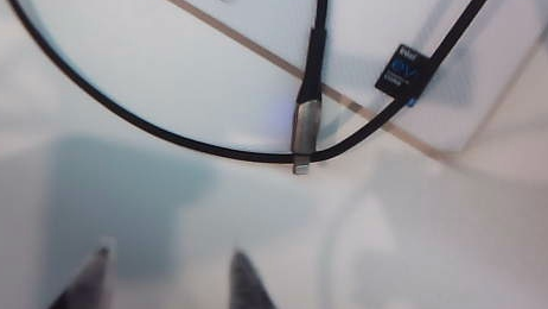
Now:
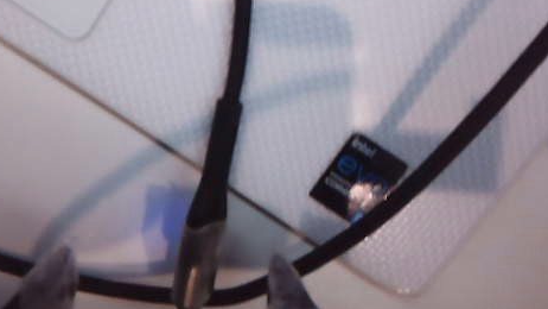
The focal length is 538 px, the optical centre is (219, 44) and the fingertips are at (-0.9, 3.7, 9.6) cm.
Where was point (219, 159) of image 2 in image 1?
[313, 63]
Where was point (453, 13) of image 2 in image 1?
out of view
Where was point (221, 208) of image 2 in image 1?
[316, 91]
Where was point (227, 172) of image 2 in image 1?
[318, 71]
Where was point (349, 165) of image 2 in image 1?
[399, 66]
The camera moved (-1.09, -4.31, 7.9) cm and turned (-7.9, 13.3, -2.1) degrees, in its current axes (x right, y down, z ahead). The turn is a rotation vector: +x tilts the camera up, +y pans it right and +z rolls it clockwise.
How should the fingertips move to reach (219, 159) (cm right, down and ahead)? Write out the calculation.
Same point in image 1: (313, 63)
Lens distortion: small
Without the rotation = (313, 63) rotated by (7.9, -13.3, 2.1) degrees = (188, -10)
Shift in y = -10 − 159 = -169 px
Pixels from centre = -10 − 44 = -54 px
Depth = (focal length × move down − pixels from centre × move ahead) / shift = (538 × (-4.31) − (-54) × 7.9) / (-169) = (-2318.78 − (-426.6)) / (-169) = -1892.18 / (-169) = 11.2 cm
Right of the camera = (x − centre x) × depth / focal length = (219 − 219) × 11.2 / 538 = 0.0 cm
Down from the camera = (y − centre y) × depth / focal length = (159 − 44) × 11.2 / 538 = 2.4 cm
From the fingertips = (right, down, depth) − fingertips = (0.0, 2.4, 11.2) − (-0.9, 3.7, 9.6) = (0.9, -1.3, 1.6) cm
Between the fingers? no
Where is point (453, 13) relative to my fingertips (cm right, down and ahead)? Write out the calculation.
Same point in image 1: out of view, so can't triangulate
Depth by eye ≈ 11.2 cm
Right of the camera = (x − centre x) × depth / focal length = (453 − 219) × 11.2 / 538 = 4.9 cm
Down from the camera = (y − centre y) × depth / focal length = (13 − 44) × 11.2 / 538 = -0.6 cm
From the fingertips = (right, down, depth) − fingertips = (4.9, -0.6, 11.2) − (-0.9, 3.7, 9.6) = (5.8, -4.3, 1.6) cm
Between the fingers? no
